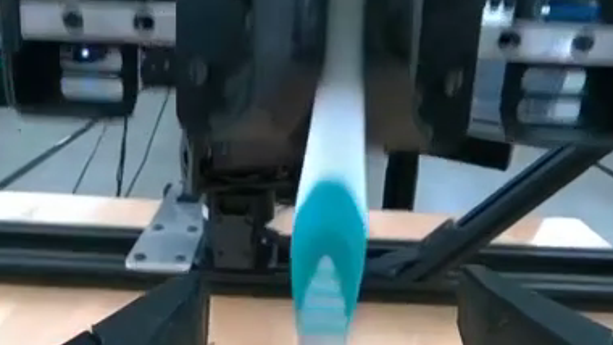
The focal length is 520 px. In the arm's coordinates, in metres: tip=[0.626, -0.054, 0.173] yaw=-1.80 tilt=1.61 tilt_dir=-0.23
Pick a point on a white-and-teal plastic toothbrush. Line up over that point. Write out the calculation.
White-and-teal plastic toothbrush: pixel (326, 220)
Where the gripper would land: below the image
Offset right in the image ~ -0.004 m
Offset up in the image ~ -0.017 m, after correcting for the viewing angle (in raw pixels, the point is above the landing spot)
Image right, in the arm's axes = (cos(yaw), sin(yaw)) = (cos(-1.80), sin(-1.80)) = (-0.227, -0.974)
Image up, in the arm's axes = (-sin(yaw), cos(yaw)) = (0.974, -0.227)
Move = offset right * image right + offset up * image up = -0.004 * (-0.227, -0.974) + (-0.017) * (0.974, -0.227) = (-0.016, 0.008) m
Goal = tip + move = (0.626, -0.054) + (-0.016, 0.008) = (0.610, -0.046) m
Length of the move = sqrt((-0.016)**2 + 0.008**2) = 0.018 m
Lined up before the move (within 0.02 m)? 0.018 < 0.02, so yes
